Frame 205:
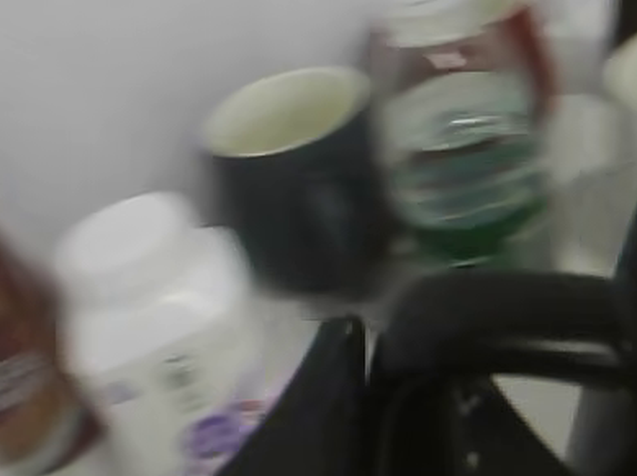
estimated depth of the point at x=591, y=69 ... 20 inches
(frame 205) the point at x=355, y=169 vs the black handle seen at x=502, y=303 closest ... the black handle seen at x=502, y=303
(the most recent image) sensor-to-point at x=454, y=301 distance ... 3 inches
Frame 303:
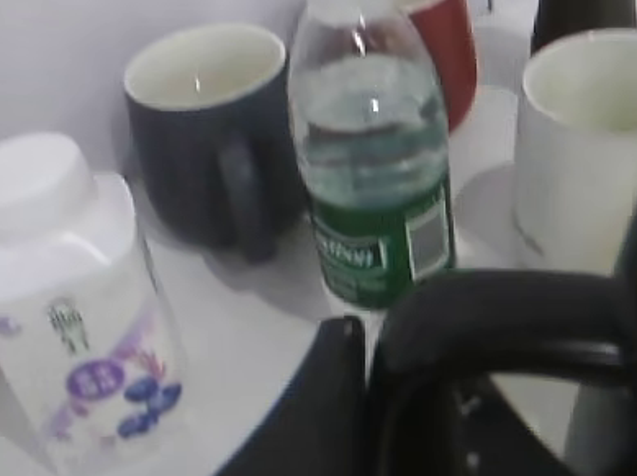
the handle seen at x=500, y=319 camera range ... 3 inches
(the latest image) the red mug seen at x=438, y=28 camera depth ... 16 inches
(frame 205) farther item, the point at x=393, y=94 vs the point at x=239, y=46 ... the point at x=239, y=46
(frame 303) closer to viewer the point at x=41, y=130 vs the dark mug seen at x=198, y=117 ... the dark mug seen at x=198, y=117
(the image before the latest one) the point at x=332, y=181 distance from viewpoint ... 14 inches
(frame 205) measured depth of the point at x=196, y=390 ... 11 inches
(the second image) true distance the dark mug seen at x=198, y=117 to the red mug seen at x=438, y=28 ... 6 inches
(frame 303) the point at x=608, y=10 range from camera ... 17 inches
